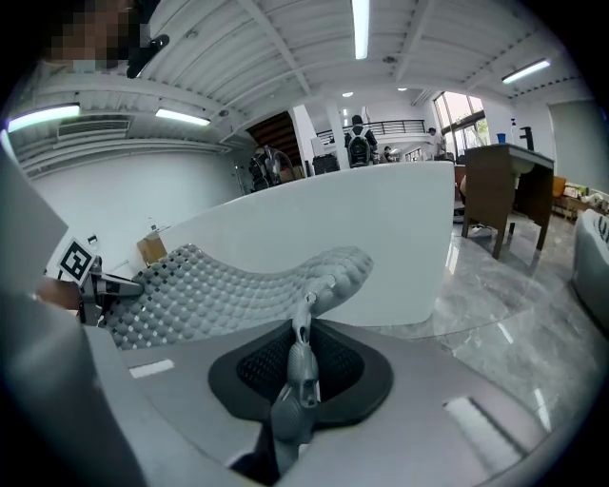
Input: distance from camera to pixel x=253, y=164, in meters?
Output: 2.346
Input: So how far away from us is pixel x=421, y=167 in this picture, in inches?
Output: 10.3
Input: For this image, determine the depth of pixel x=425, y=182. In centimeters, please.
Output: 26.9
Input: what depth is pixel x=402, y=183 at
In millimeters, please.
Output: 287
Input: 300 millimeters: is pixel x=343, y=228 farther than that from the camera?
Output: yes
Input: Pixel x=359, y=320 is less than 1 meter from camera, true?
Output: yes
